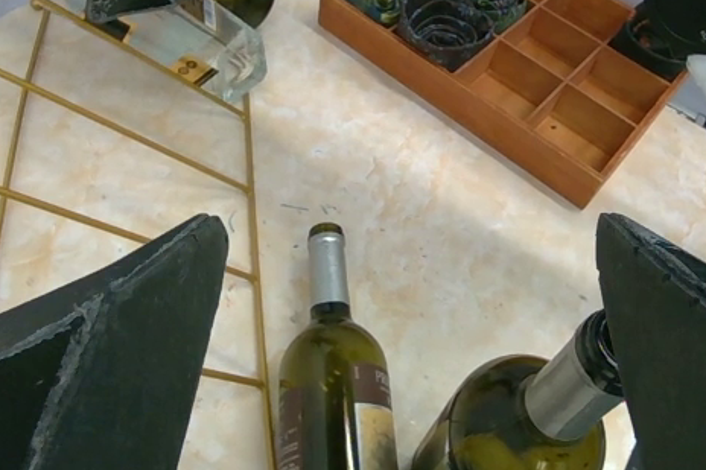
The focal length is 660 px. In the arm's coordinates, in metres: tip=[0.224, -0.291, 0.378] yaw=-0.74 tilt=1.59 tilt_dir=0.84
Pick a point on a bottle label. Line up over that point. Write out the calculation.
Bottle label: at (376, 434)
Going straight down, the gripper lands: below the picture
Gap right in the picture ≈ 0.023 m
Gap up in the picture ≈ 0.051 m
Picture right, in the arm's axes = (cos(yaw), sin(yaw)) = (cos(-0.74), sin(-0.74)) = (0.738, -0.674)
Picture up, in the arm's axes = (-sin(yaw), cos(yaw)) = (0.674, 0.738)
Move = gap right · picture right + gap up · picture up = 0.023 · (0.738, -0.674) + 0.051 · (0.674, 0.738) = (0.051, 0.022) m
Target = tip + move = (0.224, -0.291) + (0.051, 0.022) = (0.275, -0.269) m
Distance to move = √(0.051² + 0.022²) = 0.056 m
Lined up already (within 0.02 m)? 0.056 ≥ 0.02, so no
